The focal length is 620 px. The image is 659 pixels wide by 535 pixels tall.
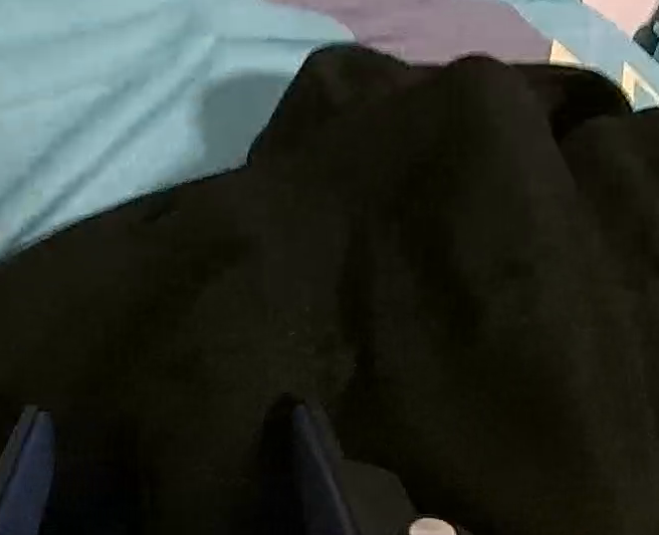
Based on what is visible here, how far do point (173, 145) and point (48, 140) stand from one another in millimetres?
44

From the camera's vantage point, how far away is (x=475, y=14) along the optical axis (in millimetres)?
370

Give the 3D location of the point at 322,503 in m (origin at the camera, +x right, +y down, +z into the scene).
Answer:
(0.000, 0.036, 0.092)

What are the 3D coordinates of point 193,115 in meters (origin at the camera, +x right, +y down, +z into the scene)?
(-0.049, -0.056, 0.221)

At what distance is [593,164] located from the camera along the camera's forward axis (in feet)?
0.659

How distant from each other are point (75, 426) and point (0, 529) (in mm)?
44

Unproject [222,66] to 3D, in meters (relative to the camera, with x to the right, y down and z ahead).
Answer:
(-0.041, -0.082, 0.241)

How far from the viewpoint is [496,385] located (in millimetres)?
130

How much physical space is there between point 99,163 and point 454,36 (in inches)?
9.10

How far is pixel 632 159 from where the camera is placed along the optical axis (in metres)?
0.202

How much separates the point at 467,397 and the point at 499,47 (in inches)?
10.79

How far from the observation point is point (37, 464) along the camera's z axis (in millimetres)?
97

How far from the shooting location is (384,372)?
13.4cm

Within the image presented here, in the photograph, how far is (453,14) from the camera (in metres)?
0.363

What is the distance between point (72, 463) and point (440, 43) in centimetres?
29.4

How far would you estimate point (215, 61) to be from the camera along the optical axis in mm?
241

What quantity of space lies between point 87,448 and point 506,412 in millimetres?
87

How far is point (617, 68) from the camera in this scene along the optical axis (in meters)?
0.387
